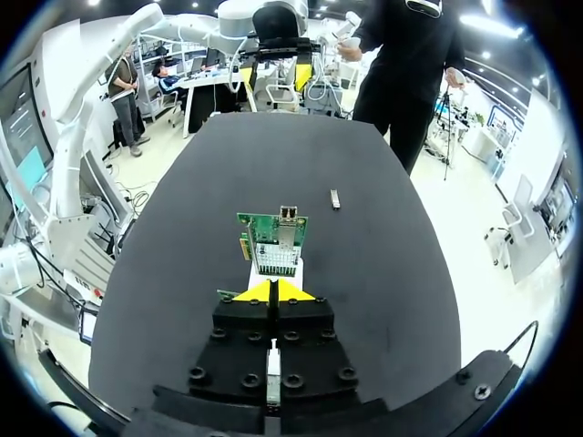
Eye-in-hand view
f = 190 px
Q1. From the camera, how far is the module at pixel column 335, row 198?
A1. Roughly 38.1 centimeters.

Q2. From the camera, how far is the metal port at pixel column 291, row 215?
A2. Roughly 16.7 centimeters.

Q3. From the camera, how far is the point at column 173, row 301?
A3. Roughly 24.5 centimeters.

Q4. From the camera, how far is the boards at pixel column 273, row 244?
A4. Roughly 20.4 centimeters.

